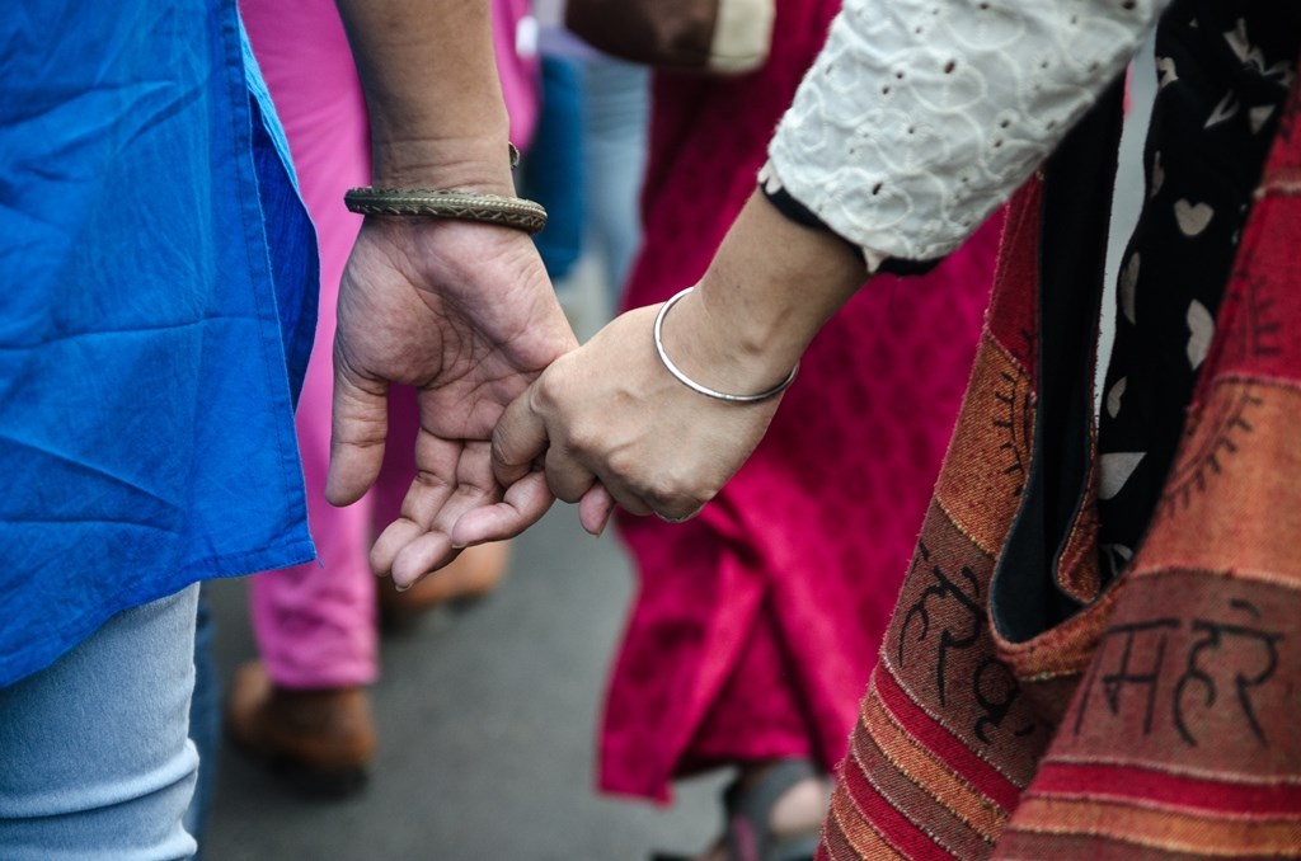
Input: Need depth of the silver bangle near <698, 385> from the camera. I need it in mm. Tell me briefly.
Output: That's 828 millimeters.
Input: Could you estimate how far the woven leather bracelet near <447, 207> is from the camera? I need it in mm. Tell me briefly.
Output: It's about 909 millimeters away.
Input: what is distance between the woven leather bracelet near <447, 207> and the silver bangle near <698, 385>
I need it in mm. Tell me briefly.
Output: The distance is about 150 millimeters.
